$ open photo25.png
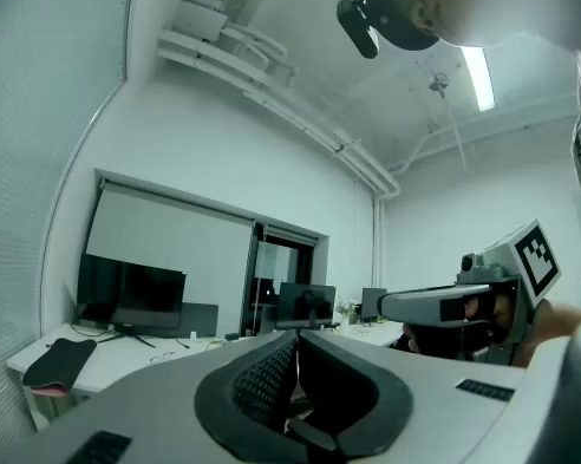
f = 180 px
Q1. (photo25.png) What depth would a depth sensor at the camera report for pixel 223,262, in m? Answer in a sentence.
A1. The camera is separated from pixel 223,262 by 1.52 m.

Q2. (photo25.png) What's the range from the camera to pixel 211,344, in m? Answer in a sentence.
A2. The estimated depth of pixel 211,344 from the camera is 1.01 m.

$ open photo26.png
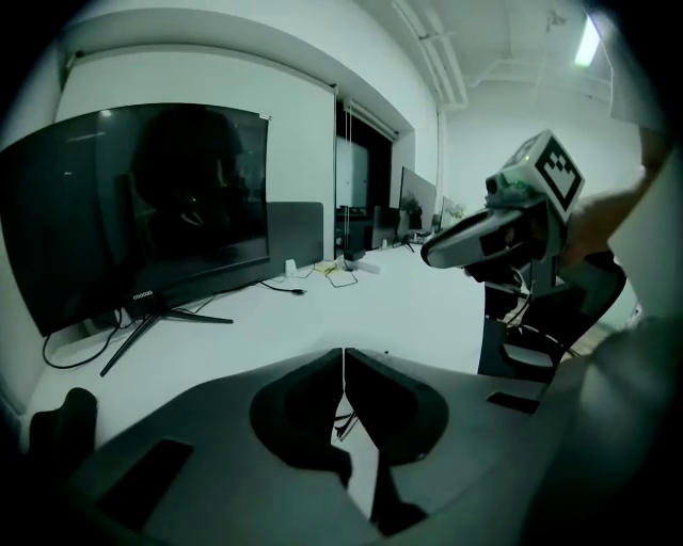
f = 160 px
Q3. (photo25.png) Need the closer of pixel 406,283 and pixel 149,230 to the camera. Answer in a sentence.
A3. Between pixel 406,283 and pixel 149,230, the one closer to the camera is pixel 149,230.

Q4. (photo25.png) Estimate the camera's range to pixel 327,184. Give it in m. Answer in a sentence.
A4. The depth of pixel 327,184 is 2.33 m.

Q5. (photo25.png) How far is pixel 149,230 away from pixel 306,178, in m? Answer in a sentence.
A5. The straight-line distance between pixel 149,230 and pixel 306,178 is 1.69 m.

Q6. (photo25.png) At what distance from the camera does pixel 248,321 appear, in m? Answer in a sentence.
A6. From where the picture was taken, pixel 248,321 is about 1.63 m away.

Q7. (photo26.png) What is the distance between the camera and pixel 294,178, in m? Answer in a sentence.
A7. The distance from the camera to pixel 294,178 is 0.70 m.

